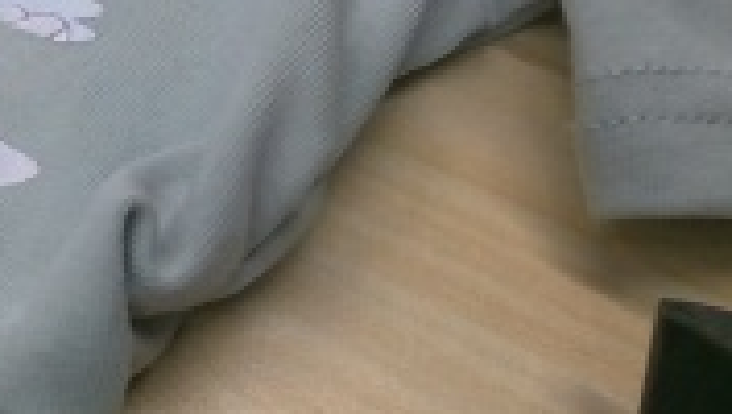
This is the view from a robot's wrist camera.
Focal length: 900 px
Prompt: Tell me the distance from the viewpoint to point (647,333). Use mm. Digits only.
Response: 125

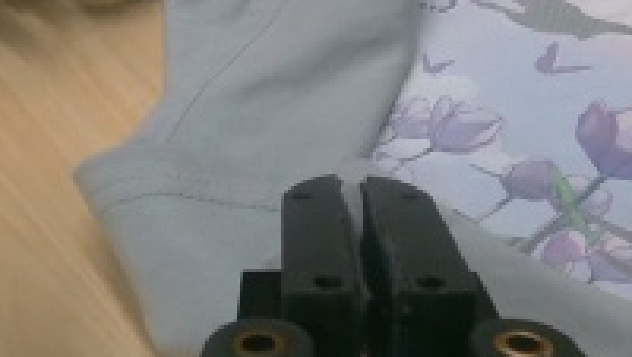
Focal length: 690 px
Prompt: Tell me the distance from the viewpoint to point (510,232). Use mm. Digits only.
Response: 196

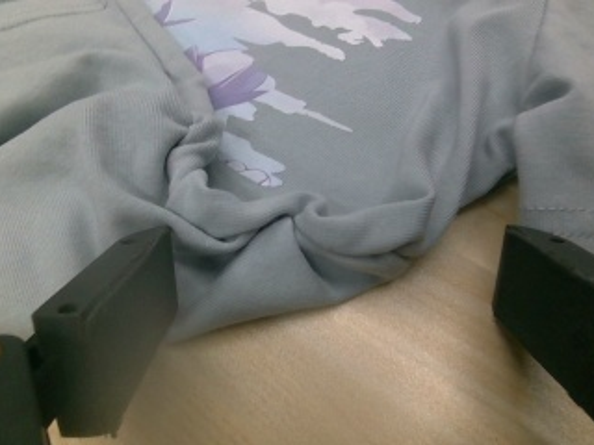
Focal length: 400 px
Prompt: Tell me the distance from the viewpoint to point (47,212). Use mm. Digits only.
Response: 93

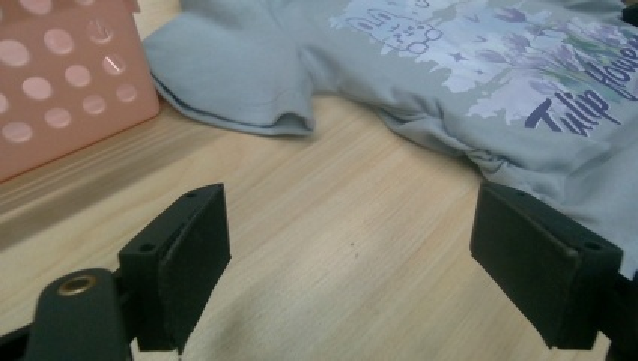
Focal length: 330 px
Prompt: Tell me the distance from the viewpoint to point (97,35). Use mm. Digits only.
Response: 137

